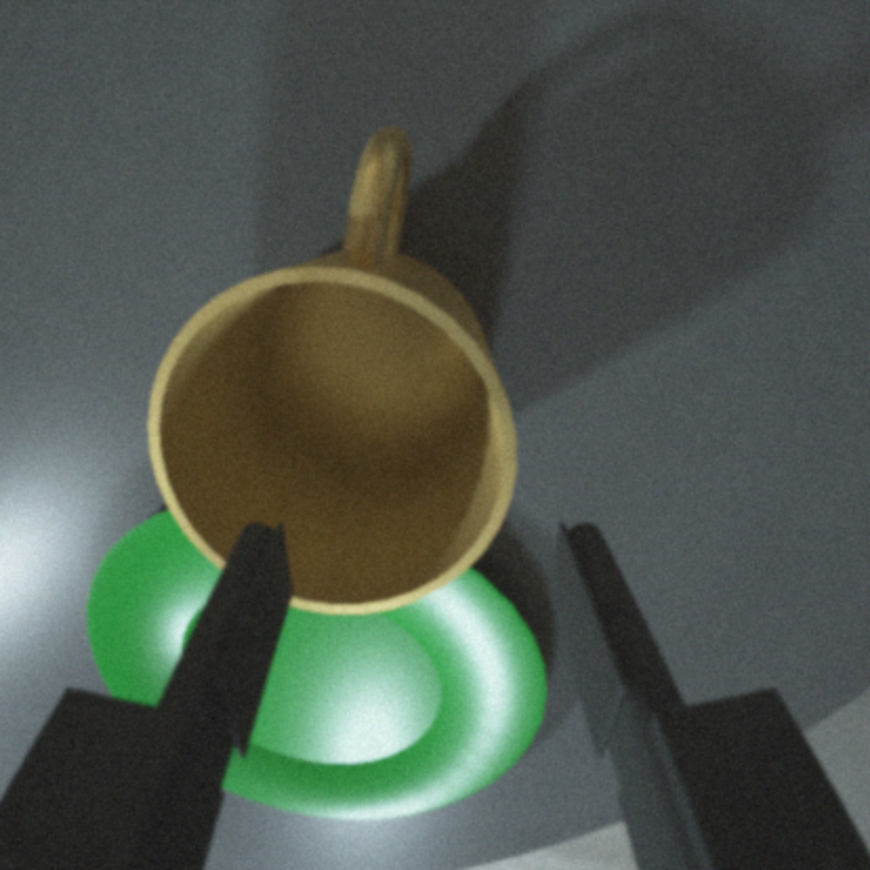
The lateral correction needed for the mug at (341, 415) is to the left.
Moving straight along its axis, the tool tip reaches the level of the mug at (341, 415) after 4 inches.
Relative to where the gripper currently aims, the plate at (337, 684) lies 2 inches left and 6 inches down.
Measured from the fingertips in the gripper frame, pixel (868, 656) lies 12 inches right, 7 inches down and 4 inches forward.
To grasp pixel (238, 824), the jaws have to slide left.
Along where the gripper points, the separation between its tips and the plate at (337, 684) is 4 inches.
